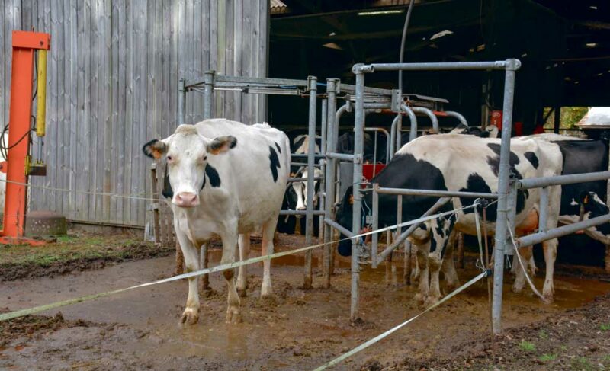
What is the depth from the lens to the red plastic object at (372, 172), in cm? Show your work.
Edges: (362, 166), (385, 166)
Actual span across the line of sight ≈ 36.1 cm
Span in the image = 385 - 362 = 23 px
Focal length ≈ 660 px
Distance = focal length × actual span / span in the image = 660 × 36.1 / 23 = 1035.9 cm
